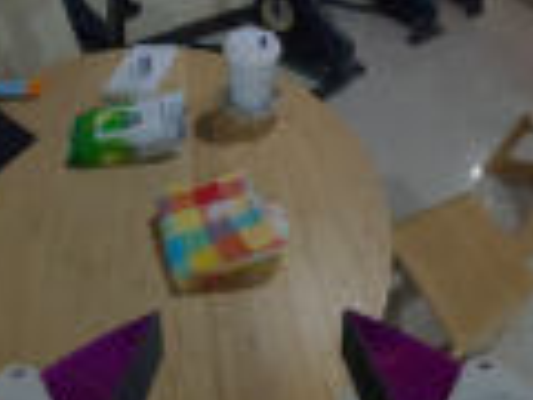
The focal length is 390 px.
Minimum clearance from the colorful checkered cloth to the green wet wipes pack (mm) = 119
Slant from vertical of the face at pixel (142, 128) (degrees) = 84
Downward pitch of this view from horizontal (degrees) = 49
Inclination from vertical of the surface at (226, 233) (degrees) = 77
